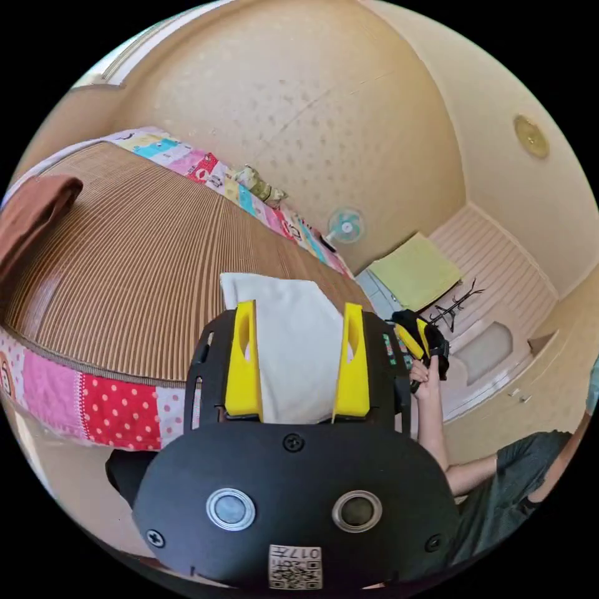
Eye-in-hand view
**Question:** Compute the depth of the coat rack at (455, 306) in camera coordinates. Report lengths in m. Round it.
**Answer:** 2.2 m

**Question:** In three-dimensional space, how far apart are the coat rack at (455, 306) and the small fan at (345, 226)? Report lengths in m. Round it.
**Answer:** 2.2 m

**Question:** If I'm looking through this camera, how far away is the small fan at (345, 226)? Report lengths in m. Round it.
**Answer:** 1.9 m

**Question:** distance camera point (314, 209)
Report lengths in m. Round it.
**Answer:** 2.0 m

